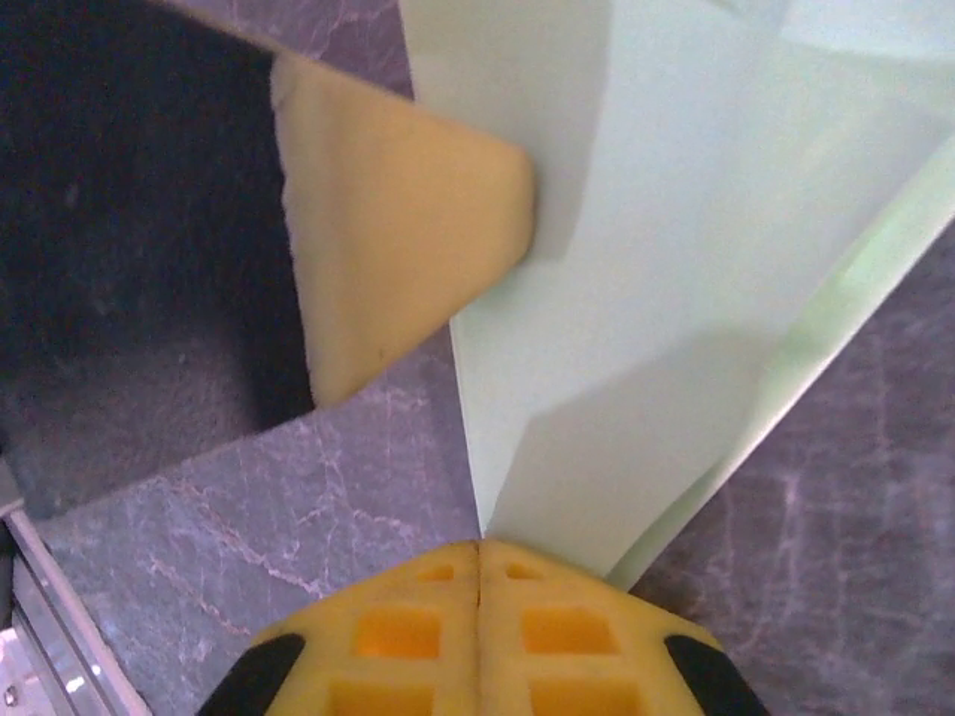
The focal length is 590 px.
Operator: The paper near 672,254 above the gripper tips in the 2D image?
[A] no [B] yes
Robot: B
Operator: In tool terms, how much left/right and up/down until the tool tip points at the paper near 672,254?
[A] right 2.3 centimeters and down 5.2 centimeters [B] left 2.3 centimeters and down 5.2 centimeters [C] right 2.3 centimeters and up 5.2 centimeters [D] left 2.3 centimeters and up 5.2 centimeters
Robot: C
